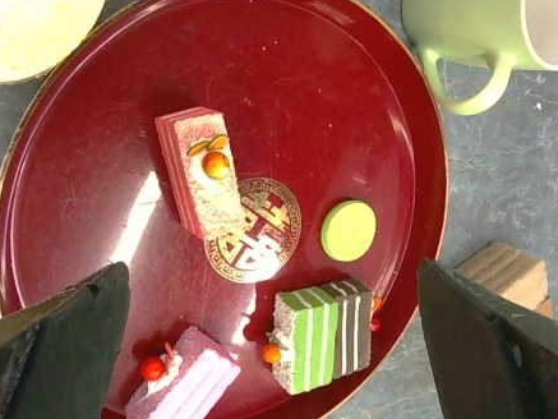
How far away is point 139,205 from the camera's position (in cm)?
28.1

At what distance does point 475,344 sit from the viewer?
0.10 m

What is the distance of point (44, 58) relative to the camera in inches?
8.12

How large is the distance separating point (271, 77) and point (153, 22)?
0.08 meters

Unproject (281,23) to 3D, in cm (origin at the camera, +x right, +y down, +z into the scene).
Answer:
(0.1, -11.0, 29.7)

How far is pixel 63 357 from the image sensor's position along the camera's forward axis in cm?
10.5

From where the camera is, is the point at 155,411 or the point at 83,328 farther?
the point at 155,411

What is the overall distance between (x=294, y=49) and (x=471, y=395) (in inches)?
9.60

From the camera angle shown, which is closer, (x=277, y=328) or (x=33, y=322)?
(x=33, y=322)

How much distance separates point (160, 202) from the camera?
0.29m

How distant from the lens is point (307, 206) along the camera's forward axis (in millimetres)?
339

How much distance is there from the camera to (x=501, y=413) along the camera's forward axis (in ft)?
0.31

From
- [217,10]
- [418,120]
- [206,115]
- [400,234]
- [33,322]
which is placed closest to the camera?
[33,322]

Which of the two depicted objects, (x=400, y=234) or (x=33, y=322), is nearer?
(x=33, y=322)

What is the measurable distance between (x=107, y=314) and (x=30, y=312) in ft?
0.09

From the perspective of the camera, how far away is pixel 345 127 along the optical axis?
1.116ft

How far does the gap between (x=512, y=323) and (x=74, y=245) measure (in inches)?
9.11

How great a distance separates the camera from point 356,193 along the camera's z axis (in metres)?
0.36

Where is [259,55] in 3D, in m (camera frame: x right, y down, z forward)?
(-0.011, -0.091, 0.295)

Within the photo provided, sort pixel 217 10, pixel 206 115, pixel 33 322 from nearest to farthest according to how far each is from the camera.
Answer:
1. pixel 33 322
2. pixel 206 115
3. pixel 217 10

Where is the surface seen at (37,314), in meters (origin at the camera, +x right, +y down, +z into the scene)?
(-0.050, 0.022, 0.104)

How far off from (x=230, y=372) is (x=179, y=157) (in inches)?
5.42

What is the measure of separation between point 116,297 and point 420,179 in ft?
0.95
